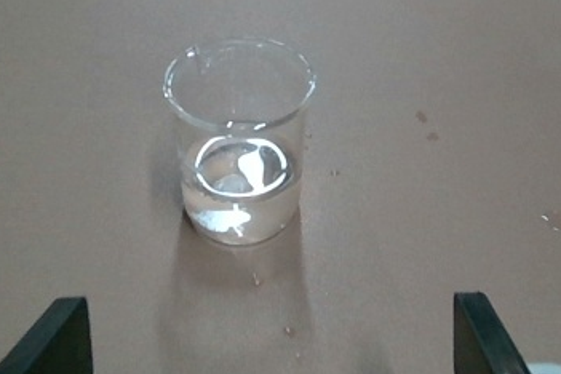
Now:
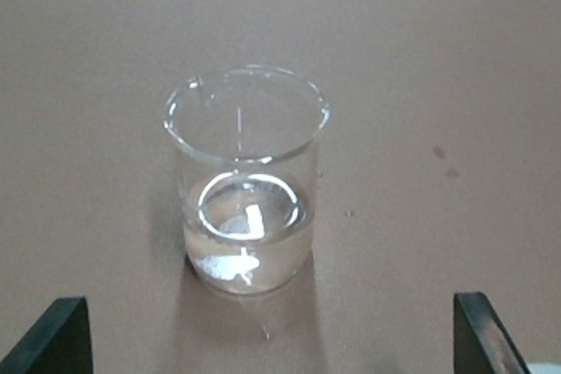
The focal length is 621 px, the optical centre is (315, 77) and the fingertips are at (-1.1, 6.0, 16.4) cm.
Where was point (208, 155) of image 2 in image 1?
[204, 122]
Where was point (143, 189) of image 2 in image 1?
[144, 147]
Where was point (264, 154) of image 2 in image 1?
[256, 120]
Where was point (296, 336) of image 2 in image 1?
[283, 283]
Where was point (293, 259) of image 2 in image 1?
[281, 214]
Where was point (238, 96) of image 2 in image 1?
[233, 64]
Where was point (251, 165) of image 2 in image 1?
[243, 131]
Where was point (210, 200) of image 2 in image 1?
[206, 159]
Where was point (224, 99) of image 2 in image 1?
[219, 67]
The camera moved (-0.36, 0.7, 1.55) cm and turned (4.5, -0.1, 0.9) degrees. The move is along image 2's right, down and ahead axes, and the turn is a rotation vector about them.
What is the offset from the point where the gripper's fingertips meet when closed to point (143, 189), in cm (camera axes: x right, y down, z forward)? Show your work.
Same point in image 1: (144, 147)
Lens distortion: small, but there's too little parallax to triangulate reliably
Depth ≈ 24.4 cm
Right of the camera = (x - centre x) · depth / focal length = (143 - 315) · 24.4 / 621 = -6.8 cm
Down from the camera = (y - centre y) · depth / focal length = (189 - 77) · 24.4 / 621 = 4.4 cm
From the fingertips = (right, down, depth) - fingertips = (-6.8, 4.4, 24.4) - (-1.1, 6.0, 16.4) = (-5.7, -1.6, 8.0) cm
Between the fingers? no
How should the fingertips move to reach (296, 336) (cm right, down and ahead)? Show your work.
Same point in image 1: (283, 283)
Lens distortion: small
Without the rotation = (283, 283) rotated by (-4.5, 0.1, -0.9) degrees = (287, 339)
Parallax in x = 287 - 296 = -9 px, too small to triangulate
Depth ≈ 19.5 cm
Right of the camera = (x - centre x) · depth / focal length = (296 - 315) · 19.5 / 621 = -0.6 cm
Down from the camera = (y - centre y) · depth / focal length = (336 - 77) · 19.5 / 621 = 8.1 cm
From the fingertips = (right, down, depth) - fingertips = (-0.6, 8.1, 19.5) - (-1.1, 6.0, 16.4) = (0.5, 2.1, 3.1) cm
Between the fingers? no
